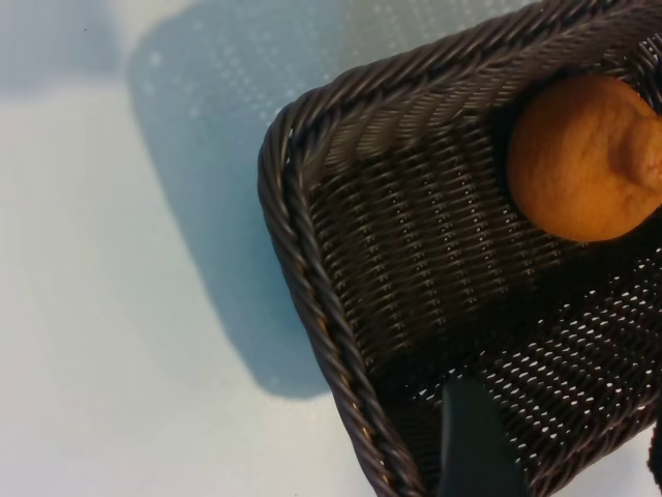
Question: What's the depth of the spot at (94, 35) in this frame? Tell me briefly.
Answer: Looks like 10.5 inches.

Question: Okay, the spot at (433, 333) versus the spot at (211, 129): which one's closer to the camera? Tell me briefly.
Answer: Looks like the spot at (211, 129).

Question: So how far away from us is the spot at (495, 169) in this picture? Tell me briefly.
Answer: Depth: 13.8 inches.

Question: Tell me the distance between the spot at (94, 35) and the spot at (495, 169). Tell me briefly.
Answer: They're about 9.7 inches apart.

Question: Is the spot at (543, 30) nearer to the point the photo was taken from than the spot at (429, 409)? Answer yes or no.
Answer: Yes

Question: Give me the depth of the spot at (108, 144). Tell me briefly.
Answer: 10.9 inches from the camera.

